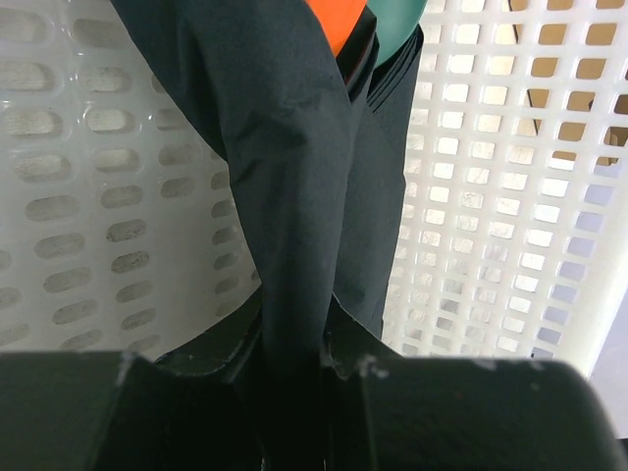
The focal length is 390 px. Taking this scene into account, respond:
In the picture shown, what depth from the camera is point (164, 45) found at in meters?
0.07

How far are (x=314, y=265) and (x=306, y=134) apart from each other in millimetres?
28

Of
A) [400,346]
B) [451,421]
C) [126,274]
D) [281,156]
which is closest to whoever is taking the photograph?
[451,421]

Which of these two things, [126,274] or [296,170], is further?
[126,274]

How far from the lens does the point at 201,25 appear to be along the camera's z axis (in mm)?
68

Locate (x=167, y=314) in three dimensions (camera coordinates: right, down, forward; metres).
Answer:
(-0.049, 0.025, 0.129)

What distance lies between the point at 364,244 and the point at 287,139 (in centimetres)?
6.6

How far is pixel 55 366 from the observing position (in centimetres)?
3.4

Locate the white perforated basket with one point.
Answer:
[491, 196]

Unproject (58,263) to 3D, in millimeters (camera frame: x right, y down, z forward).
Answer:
(-65, 6, 98)

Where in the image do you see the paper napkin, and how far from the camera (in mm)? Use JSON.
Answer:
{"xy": [286, 177], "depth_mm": 78}

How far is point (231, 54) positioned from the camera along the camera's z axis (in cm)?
7.0

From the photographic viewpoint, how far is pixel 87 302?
0.11 meters

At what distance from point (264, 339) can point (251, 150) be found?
4.2 cm

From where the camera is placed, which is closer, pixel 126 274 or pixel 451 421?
pixel 451 421

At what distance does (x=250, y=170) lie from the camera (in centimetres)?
8.0

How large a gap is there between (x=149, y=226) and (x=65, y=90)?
4.0 cm

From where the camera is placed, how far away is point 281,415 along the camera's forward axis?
3.70 inches

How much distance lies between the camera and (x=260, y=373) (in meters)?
0.09
